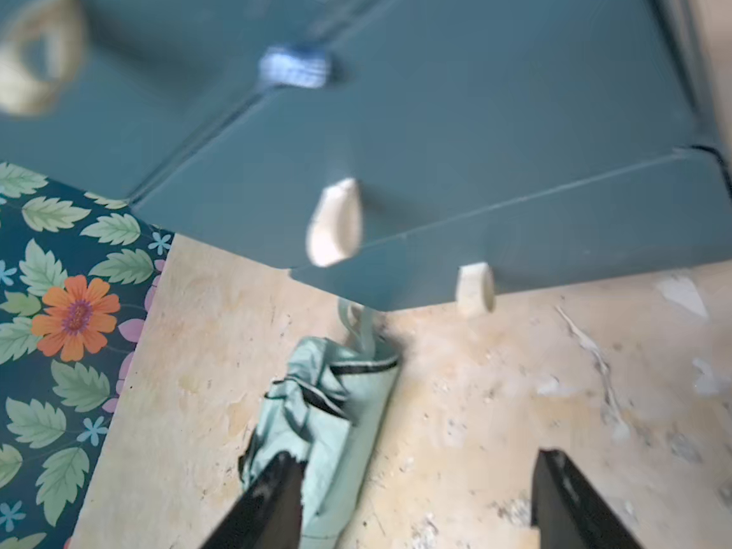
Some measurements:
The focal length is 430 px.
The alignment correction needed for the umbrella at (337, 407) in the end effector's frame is 33 mm to the left and 80 mm down.
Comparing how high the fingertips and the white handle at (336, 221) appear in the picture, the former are lower.
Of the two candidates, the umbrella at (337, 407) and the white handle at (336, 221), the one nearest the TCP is the white handle.
